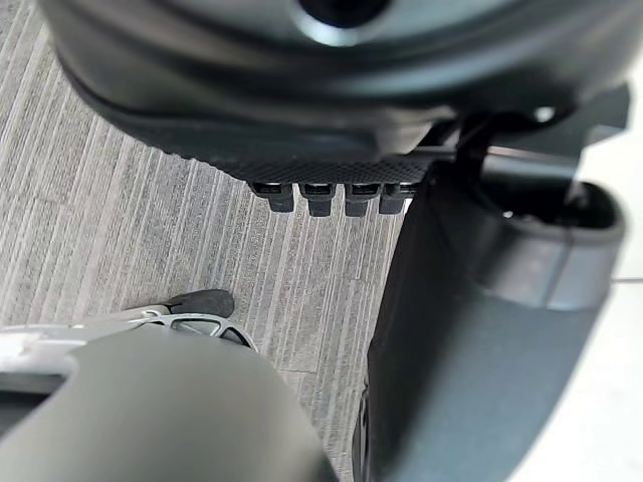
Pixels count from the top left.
### Guess how far the surface at (137, 211) is from the lens.
1: 11.0 in 2: 3.0 in 3: 5.8 in 4: 20.8 in
4

### How far into the scene is the surface at (125, 345), counting from the camera?
1: 0.9 in 2: 1.6 in 3: 4.9 in 4: 2.8 in
3

### the depth at the surface at (222, 191)?
1: 23.2 in 2: 13.4 in 3: 7.8 in
1

### I need to know which is nearer the camera, the surface at (55, 253) or the surface at (351, 335).
1: the surface at (55, 253) 2: the surface at (351, 335)
1

### How far is the surface at (335, 390) located from the surface at (265, 215)?
1: 8.0 in 2: 16.1 in
2

### Estimate the camera's range to the surface at (265, 215).
1: 24.6 in 2: 49.5 in
1

